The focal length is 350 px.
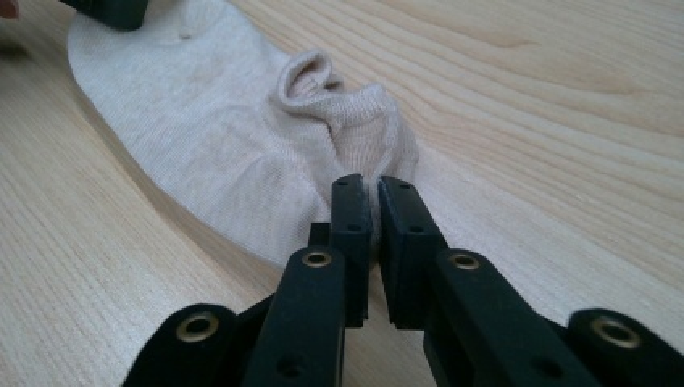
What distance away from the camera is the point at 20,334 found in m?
0.111

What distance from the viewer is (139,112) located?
0.450ft

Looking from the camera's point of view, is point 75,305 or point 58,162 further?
point 58,162

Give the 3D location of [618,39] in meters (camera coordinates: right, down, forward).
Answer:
(0.133, -0.074, 0.167)

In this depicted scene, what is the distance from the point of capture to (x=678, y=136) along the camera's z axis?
0.136 m

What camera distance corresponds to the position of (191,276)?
0.385 ft

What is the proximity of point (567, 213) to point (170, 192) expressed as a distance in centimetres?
13.4

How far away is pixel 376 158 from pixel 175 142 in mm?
72

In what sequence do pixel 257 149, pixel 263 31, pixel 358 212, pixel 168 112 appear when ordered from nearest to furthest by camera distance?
1. pixel 358 212
2. pixel 257 149
3. pixel 168 112
4. pixel 263 31

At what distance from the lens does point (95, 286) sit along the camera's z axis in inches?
4.64

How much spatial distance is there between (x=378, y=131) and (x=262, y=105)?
0.044 metres

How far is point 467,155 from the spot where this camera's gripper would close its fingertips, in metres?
0.052

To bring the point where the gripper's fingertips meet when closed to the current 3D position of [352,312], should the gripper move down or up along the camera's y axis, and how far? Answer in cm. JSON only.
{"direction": "down", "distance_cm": 2.0}

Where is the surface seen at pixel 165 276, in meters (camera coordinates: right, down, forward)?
(-0.059, 0.028, 0.118)

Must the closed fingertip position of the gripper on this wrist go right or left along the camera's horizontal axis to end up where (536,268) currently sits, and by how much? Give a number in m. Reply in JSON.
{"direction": "right", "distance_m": 0.054}

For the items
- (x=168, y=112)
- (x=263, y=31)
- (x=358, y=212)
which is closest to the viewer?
(x=358, y=212)

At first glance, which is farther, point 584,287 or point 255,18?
point 255,18

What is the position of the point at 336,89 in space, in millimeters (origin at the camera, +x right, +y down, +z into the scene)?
(-2, -42, 142)

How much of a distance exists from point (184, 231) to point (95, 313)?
0.121 ft

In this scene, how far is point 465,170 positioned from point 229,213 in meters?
0.087

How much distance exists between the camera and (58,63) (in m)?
0.181

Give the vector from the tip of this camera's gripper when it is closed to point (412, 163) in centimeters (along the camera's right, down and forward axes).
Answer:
(1.8, -1.8, 2.0)

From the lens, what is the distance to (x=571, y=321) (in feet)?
0.189

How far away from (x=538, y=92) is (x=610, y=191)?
52 millimetres

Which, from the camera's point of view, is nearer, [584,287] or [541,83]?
[584,287]

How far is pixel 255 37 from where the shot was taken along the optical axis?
0.155 meters

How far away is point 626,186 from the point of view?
0.415 feet
